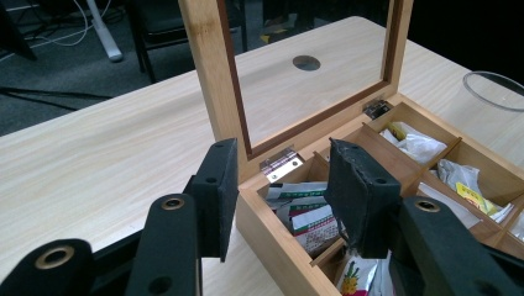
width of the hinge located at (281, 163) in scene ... 1.7 centimetres
